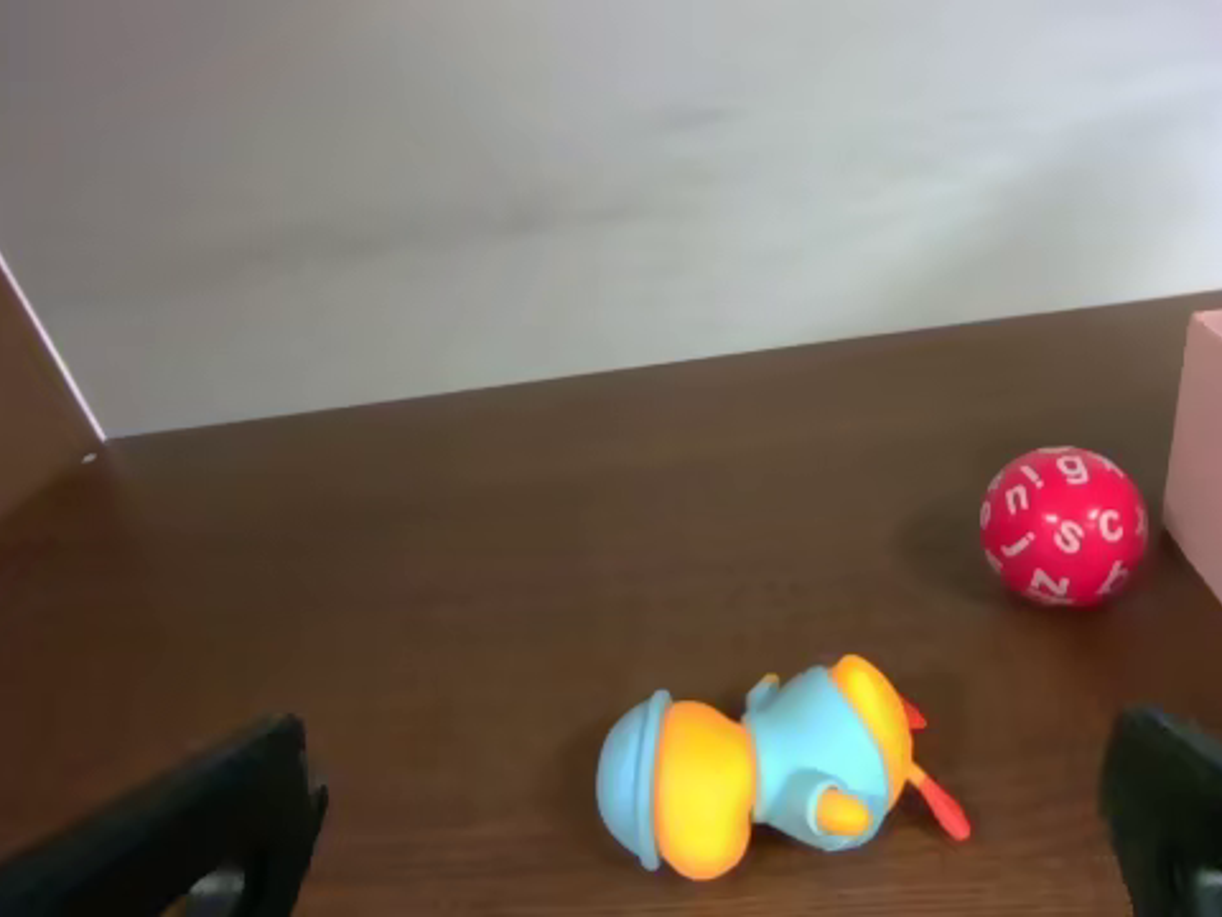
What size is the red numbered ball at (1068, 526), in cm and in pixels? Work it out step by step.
Actual size: about 6.2 cm
Edge pixels: (981, 526), (1146, 526)
Size in pixels = 1146 - 981 = 165 px
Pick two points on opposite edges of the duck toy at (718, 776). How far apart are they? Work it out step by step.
Actual size: about 10.0 cm
Edge pixels: (596, 795), (913, 746)
Size in pixels = sqrt((913 - 596)^2 + (795 - 746)^2) = 321 px
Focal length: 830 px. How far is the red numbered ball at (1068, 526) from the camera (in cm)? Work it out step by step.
Depth = focal length * actual size / size in pixels = 830 * 6.2 / 165 = 31.2 cm
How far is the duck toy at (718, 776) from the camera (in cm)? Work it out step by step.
Depth = focal length * actual size / size in pixels = 830 * 10.0 / 321 = 25.9 cm
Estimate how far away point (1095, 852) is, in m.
0.252
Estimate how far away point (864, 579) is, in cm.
38.1
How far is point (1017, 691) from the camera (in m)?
0.310
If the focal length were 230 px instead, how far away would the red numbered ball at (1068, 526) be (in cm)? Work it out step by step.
Depth = focal length * actual size / size in pixels = 230 * 6.2 / 165 = 8.6 cm
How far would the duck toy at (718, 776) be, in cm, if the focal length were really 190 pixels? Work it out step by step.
Depth = focal length * actual size / size in pixels = 190 * 10.0 / 321 = 5.9 cm
